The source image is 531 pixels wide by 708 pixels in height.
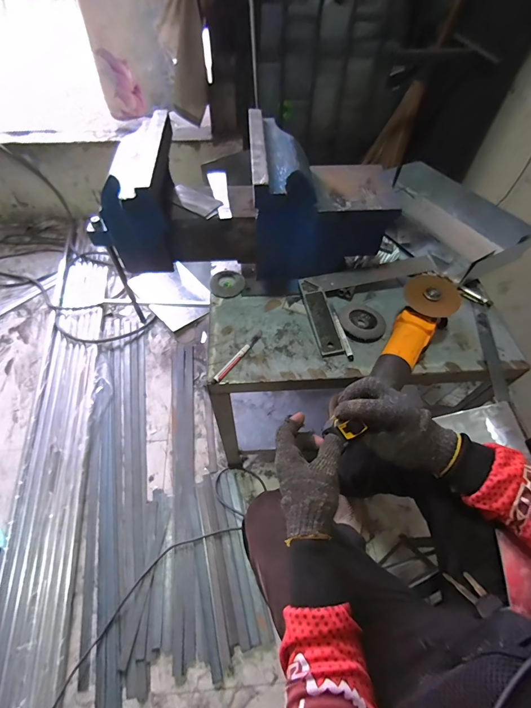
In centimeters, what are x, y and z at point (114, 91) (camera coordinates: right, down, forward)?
(-64.3, -111.4, 140.1)

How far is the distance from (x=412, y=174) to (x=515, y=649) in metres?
0.998

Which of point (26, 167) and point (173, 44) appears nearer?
point (173, 44)

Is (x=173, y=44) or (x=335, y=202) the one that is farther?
(x=173, y=44)

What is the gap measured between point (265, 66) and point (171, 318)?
1055 mm

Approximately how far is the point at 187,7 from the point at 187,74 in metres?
0.189

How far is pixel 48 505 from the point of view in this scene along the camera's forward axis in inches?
37.25

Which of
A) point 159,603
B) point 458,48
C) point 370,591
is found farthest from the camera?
point 458,48

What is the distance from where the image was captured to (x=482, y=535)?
1.389ft

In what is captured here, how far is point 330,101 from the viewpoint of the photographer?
141.5 cm

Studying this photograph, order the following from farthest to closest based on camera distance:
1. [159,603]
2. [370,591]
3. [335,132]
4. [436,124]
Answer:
[335,132] → [436,124] → [159,603] → [370,591]

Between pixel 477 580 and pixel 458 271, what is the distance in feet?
1.855

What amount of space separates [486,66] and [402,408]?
134.3cm

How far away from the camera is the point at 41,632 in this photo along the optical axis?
2.612ft

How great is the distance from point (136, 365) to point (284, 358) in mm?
800

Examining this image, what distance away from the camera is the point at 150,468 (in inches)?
40.65

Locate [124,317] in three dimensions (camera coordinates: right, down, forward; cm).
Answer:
(-57.8, -15.0, 135.7)

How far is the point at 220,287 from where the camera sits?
2.309 ft

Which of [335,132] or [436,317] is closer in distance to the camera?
[436,317]

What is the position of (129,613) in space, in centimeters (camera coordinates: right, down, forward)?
(-34.2, 65.1, 82.8)

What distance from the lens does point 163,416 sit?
1.131m

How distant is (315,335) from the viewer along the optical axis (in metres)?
0.650

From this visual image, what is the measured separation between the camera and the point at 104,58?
1.297m
